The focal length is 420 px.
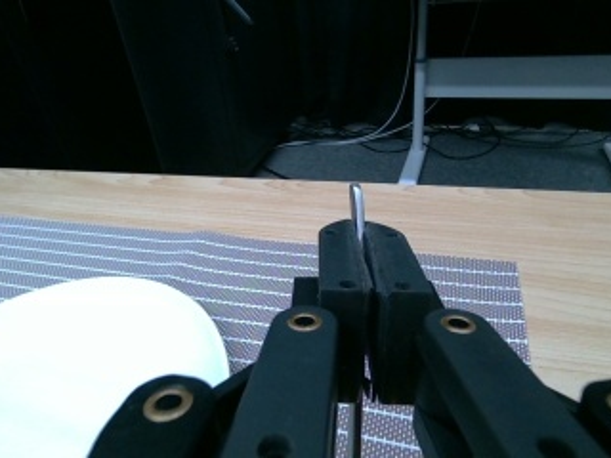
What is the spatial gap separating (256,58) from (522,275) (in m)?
1.526

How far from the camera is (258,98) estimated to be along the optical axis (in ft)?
5.350

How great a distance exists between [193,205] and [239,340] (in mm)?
166

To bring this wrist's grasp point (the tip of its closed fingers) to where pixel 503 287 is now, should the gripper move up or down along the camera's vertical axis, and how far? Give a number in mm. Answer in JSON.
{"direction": "down", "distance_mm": 27}

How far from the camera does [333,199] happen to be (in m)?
0.339

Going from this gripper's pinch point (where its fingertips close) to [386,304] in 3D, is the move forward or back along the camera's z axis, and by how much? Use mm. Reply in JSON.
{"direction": "back", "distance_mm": 37}

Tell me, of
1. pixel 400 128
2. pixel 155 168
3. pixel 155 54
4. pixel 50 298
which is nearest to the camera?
pixel 50 298

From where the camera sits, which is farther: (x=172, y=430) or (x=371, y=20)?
(x=371, y=20)

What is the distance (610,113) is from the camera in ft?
5.229

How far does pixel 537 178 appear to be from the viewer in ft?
4.732

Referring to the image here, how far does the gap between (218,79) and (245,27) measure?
0.238 m

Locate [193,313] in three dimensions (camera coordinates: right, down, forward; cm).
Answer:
(-6.1, 4.6, 22.8)

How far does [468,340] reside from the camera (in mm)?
65

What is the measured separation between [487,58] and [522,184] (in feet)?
1.515

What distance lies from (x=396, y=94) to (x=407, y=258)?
1859 mm

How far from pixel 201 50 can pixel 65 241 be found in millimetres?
1154

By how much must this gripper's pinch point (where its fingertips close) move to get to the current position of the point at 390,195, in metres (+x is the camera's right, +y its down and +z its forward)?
(0.055, -0.033, 0.220)

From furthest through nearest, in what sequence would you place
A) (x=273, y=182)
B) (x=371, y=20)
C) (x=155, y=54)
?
1. (x=371, y=20)
2. (x=155, y=54)
3. (x=273, y=182)

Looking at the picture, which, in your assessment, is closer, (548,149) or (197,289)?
(197,289)

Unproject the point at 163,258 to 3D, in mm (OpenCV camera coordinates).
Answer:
(-102, 21, 304)

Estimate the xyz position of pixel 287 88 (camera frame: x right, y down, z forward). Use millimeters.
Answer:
(-81, -640, 1895)

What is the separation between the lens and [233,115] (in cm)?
146.2

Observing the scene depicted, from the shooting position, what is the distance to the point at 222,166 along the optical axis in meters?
1.560

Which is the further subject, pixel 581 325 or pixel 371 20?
pixel 371 20

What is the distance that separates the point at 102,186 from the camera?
415 millimetres

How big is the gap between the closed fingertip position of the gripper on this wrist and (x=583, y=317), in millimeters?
171

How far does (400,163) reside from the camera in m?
1.660
